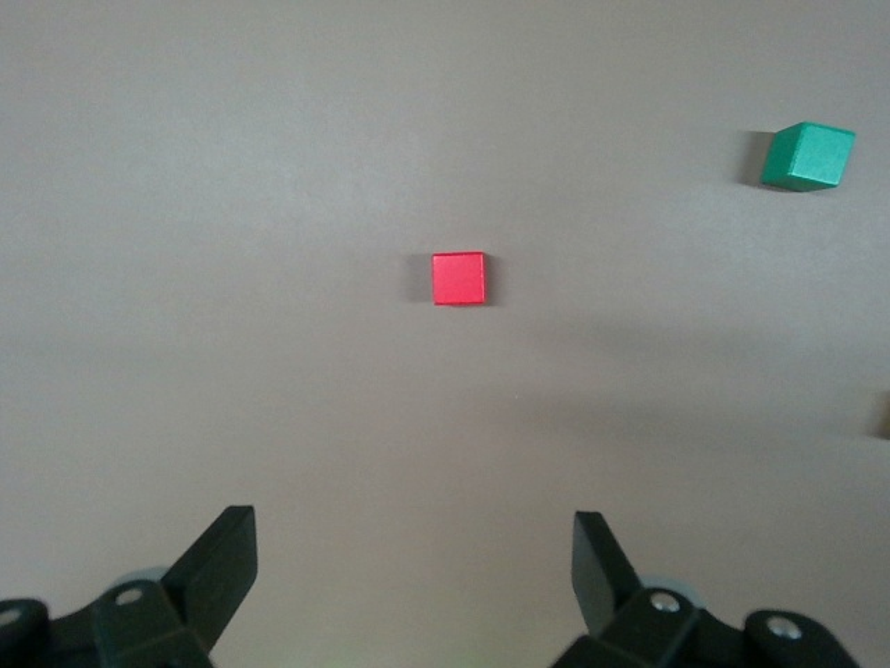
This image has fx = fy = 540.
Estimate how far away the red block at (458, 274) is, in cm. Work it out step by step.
Actual size: about 5.1 cm
Endpoints: (458, 252), (458, 305)
Apparent size = 305 - 252 = 53 px
Depth = focal length * actual size / apparent size = 540 * 5.1 / 53 = 52.0 cm
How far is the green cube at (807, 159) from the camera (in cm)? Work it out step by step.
Actual size: about 6.0 cm
Endpoints: (799, 191), (816, 124)
Apparent size = sqrt((816 - 799)^2 + (191 - 124)^2) = 69 px
Depth = focal length * actual size / apparent size = 540 * 6.0 / 69 = 47.0 cm
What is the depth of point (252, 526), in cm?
15.6
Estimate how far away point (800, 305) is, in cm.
56.0
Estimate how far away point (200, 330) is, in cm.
58.9
